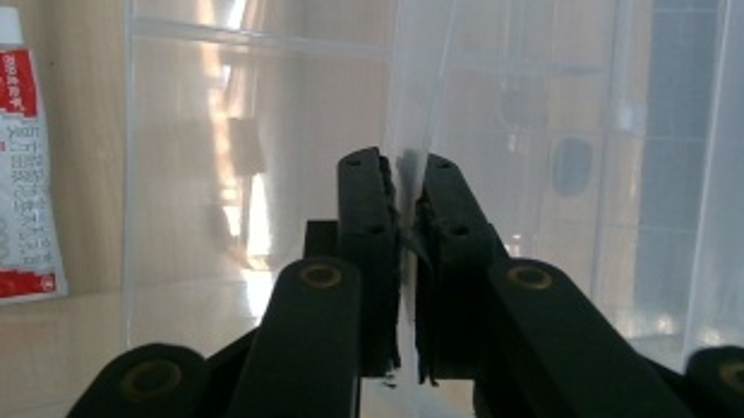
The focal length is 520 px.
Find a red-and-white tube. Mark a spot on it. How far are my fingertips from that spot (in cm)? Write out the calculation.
Where the fingertips would meet: at (388, 188), depth ≈ 11.2 cm
Red-and-white tube: at (18, 178), depth ≈ 23.5 cm
Forward = object depth - fingertip depth = 23.5 - 11.2 = 12.3 cm
Right of the fingertips ≈ -15.8 cm
Down from the fingertips ≈ 0.3 cm
Total distance = √(forward² + right² + down²) = √(12.3² + (-15.8)² + 0.3²) = 20.0 cm
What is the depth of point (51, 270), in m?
0.257
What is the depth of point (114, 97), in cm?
26.2
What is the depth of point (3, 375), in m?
0.254
